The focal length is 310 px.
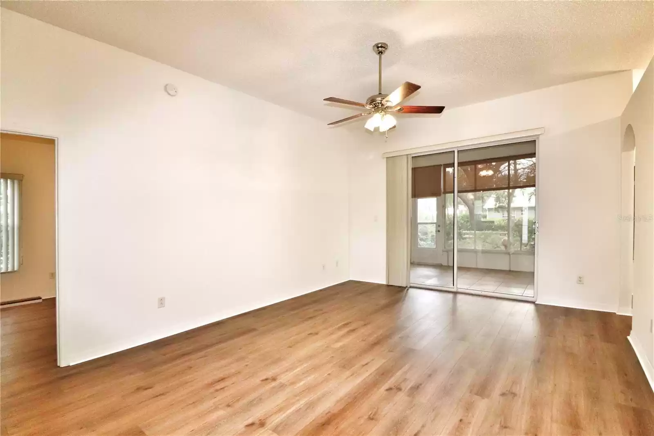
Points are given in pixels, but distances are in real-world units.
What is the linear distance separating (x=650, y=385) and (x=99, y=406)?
3984 millimetres

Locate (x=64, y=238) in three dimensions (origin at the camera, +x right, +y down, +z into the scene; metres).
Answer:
(-2.32, 0.18, 2.74)

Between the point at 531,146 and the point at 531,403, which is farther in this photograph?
the point at 531,146

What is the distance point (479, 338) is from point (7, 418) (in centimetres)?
392

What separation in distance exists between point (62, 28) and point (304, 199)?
137 inches

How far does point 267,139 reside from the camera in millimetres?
4609

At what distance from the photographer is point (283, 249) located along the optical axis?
4.87 meters

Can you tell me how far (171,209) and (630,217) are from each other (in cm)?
558

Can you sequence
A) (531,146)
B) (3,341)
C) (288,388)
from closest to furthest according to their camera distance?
(288,388) → (3,341) → (531,146)

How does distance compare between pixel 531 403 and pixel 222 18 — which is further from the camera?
pixel 222 18

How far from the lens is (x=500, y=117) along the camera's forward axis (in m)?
4.72

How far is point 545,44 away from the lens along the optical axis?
3.14 m

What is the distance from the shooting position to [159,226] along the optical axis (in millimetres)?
3395

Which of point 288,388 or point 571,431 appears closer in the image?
point 571,431

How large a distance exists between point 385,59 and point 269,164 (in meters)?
2.16

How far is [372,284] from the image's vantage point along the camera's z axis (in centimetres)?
589

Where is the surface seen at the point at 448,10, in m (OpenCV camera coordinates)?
(1.01, -1.73, 2.59)

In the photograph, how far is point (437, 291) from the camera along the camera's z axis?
210 inches

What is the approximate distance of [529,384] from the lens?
2.38 metres

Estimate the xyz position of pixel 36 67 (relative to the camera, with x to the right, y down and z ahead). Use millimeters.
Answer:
(-2460, -1270, 2625)

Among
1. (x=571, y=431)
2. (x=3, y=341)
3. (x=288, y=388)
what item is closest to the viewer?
(x=571, y=431)

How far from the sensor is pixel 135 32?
2842 millimetres

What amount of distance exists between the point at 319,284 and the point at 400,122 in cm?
323
